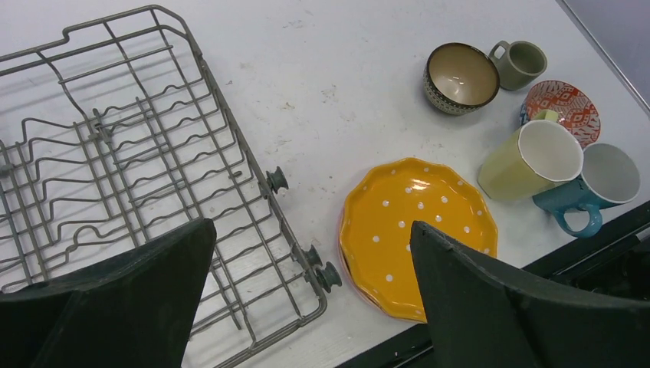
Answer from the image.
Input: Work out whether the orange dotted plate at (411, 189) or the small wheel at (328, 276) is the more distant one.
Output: orange dotted plate
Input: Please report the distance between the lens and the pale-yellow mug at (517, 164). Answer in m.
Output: 0.393
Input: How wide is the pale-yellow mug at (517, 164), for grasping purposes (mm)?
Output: 74
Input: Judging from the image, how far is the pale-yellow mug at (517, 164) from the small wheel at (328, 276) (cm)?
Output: 26.1
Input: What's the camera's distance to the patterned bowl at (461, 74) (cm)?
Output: 52.7
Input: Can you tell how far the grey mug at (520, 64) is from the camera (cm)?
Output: 55.1
